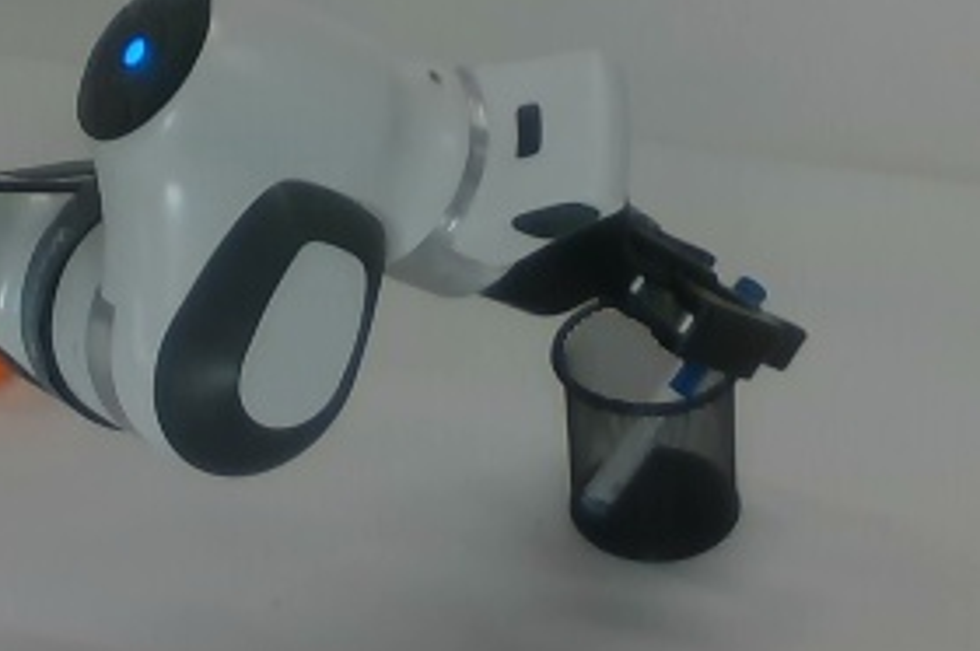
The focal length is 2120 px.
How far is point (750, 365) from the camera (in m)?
0.894
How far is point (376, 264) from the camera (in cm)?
78.1
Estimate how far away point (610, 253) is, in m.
0.865
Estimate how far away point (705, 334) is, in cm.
86.5
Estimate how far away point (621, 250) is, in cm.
86.7
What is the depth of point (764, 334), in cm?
88.6
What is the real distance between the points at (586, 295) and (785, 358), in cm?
11.7
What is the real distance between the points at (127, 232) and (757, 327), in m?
0.284
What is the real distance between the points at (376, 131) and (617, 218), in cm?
14.1
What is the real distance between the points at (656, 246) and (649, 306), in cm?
3.2
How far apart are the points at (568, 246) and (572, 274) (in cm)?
1.4
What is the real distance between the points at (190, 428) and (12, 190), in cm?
13.7
